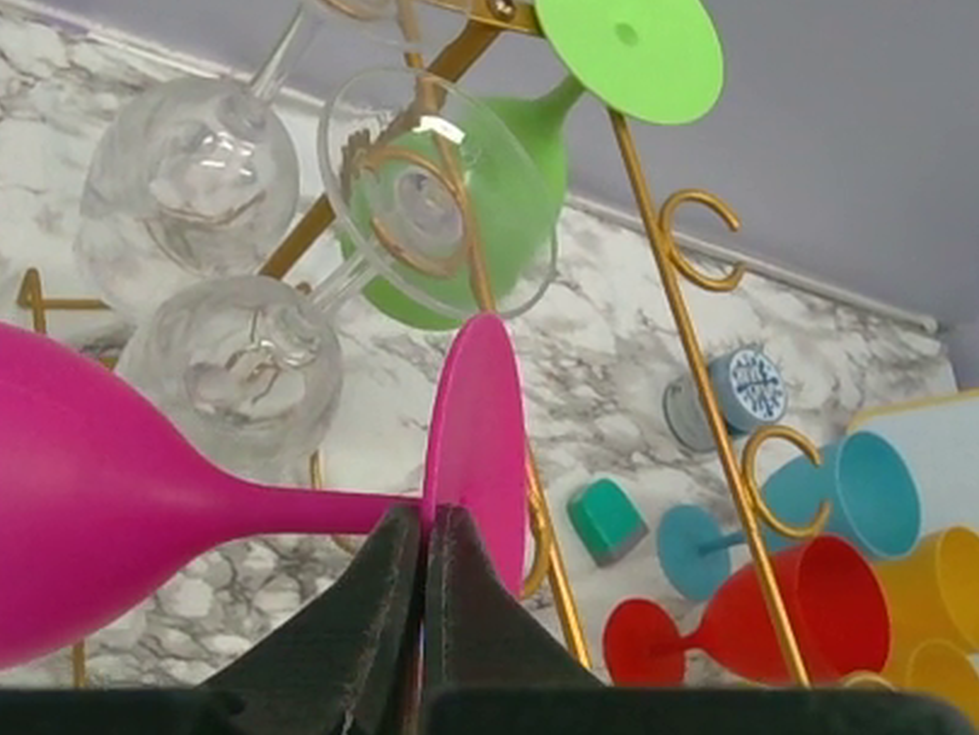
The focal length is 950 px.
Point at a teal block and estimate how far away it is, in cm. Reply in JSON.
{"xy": [607, 523], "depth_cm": 66.0}
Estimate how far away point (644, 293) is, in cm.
79.8
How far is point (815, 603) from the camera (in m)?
0.58
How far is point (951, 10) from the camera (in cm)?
62.6
